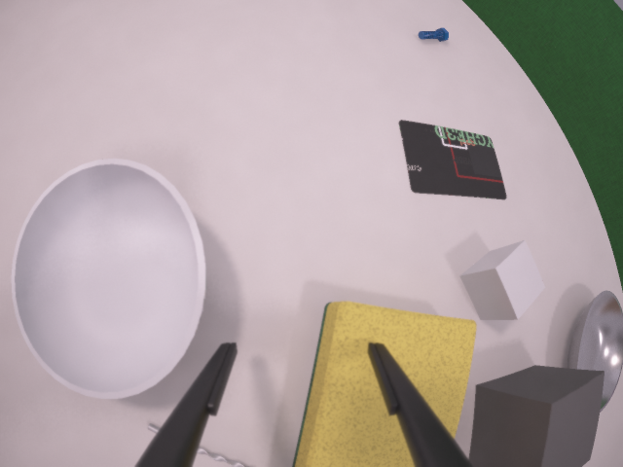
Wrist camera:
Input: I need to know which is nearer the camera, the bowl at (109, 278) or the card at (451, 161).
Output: the bowl
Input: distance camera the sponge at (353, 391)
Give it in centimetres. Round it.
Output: 11 cm
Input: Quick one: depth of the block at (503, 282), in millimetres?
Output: 132 mm
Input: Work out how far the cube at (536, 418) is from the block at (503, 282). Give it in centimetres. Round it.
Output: 8 cm
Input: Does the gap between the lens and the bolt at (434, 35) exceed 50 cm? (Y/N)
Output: N
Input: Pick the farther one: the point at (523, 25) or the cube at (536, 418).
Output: the point at (523, 25)
